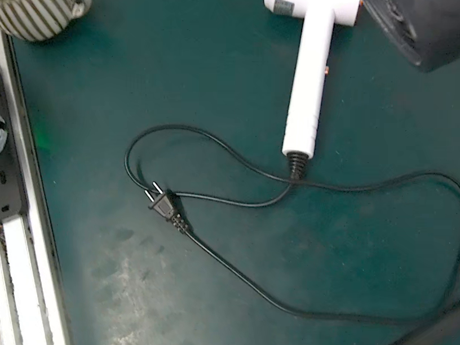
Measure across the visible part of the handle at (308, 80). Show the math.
True size ≈ 16.1 cm
Edges: (297, 152), (320, 5)
Apparent size = sqrt((320 - 297)^2 + (152 - 5)^2) = 149 px
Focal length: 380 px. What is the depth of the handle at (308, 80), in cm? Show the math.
Distance = focal length * true size / apparent size = 380 * 16.1 / 149 = 41.1 cm
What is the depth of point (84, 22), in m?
0.51
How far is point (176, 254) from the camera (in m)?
0.41
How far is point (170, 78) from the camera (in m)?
0.48
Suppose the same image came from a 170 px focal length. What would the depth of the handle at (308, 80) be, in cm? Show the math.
Distance = focal length * true size / apparent size = 170 * 16.1 / 149 = 18.4 cm
